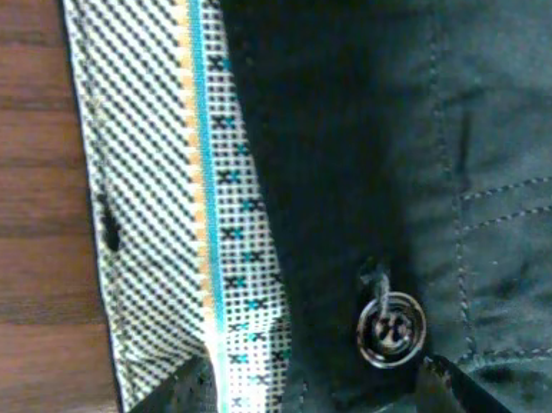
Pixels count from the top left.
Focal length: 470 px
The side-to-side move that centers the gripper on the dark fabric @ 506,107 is 1.8 inches right.
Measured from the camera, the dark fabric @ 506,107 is 4.3 inches away.
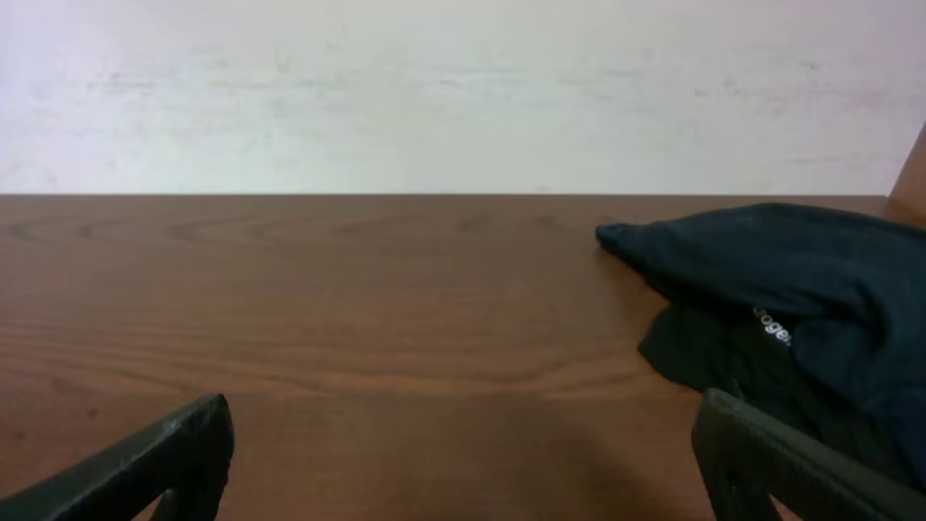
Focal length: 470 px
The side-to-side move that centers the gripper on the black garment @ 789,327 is 8.7 inches right.
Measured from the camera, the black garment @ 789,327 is 12.4 inches away.
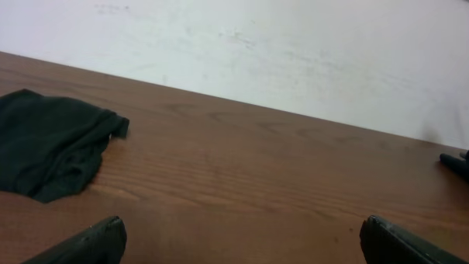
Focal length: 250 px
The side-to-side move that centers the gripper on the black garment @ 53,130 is 9.5 inches left.
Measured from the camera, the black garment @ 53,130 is 12.4 inches away.
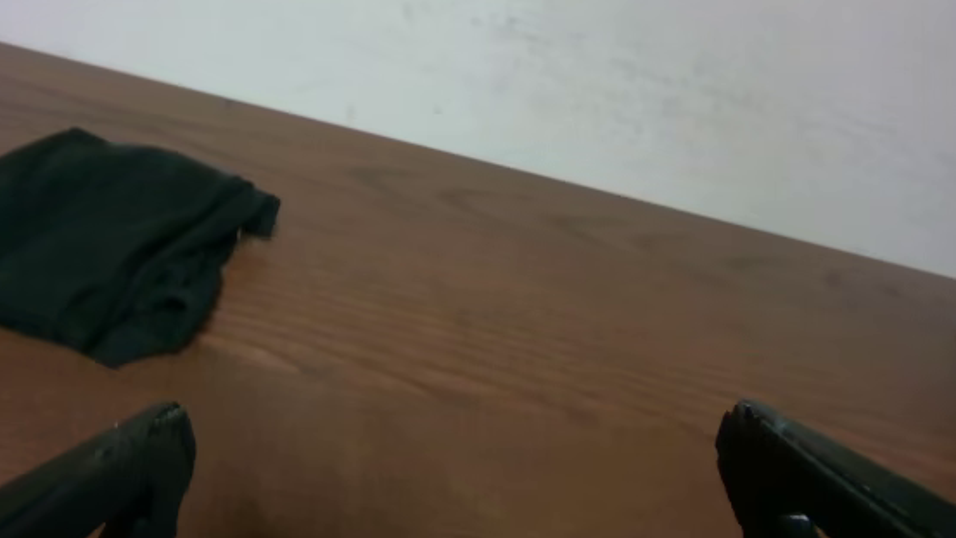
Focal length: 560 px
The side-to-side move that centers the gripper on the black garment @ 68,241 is 8.6 inches left.
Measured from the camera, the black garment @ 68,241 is 12.1 inches away.
